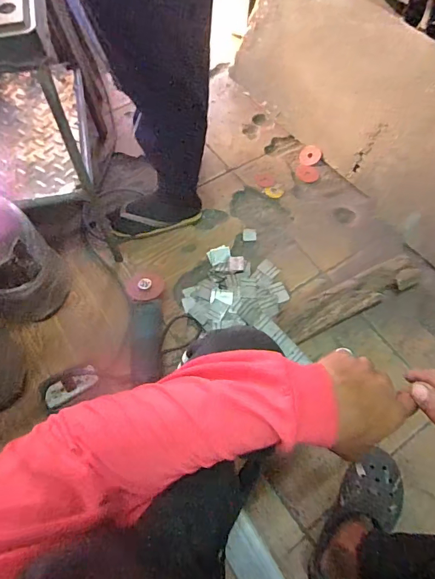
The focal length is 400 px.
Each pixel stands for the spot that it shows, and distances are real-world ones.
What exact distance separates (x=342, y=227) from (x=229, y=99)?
0.539 meters

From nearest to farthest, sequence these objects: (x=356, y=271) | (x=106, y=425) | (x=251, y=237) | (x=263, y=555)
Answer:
(x=106, y=425) < (x=263, y=555) < (x=356, y=271) < (x=251, y=237)

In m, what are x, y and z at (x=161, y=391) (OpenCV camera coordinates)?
(-0.049, 0.089, 0.346)

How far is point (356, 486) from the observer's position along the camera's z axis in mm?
716

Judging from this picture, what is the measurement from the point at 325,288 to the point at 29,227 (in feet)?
2.100

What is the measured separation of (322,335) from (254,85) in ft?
2.715

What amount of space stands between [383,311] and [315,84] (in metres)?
0.658

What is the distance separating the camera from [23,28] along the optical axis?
0.593 m

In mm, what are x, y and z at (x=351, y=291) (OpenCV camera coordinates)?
(305, 4, 899)

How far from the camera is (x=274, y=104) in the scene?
1.205 metres

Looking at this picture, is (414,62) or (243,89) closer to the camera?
(414,62)

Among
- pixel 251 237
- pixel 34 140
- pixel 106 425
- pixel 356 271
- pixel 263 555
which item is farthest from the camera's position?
pixel 251 237

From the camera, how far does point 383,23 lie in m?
0.938

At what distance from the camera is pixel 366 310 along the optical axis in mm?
910

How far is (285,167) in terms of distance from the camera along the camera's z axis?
3.701 feet

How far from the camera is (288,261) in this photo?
991mm

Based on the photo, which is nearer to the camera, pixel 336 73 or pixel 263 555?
pixel 263 555

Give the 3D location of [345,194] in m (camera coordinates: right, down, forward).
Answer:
(0.360, -0.269, 1.112)

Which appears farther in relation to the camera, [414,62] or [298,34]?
[298,34]

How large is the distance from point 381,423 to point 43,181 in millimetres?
739

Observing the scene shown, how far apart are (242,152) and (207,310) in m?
0.507

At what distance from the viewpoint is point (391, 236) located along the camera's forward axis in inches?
40.89

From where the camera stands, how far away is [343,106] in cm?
106.8
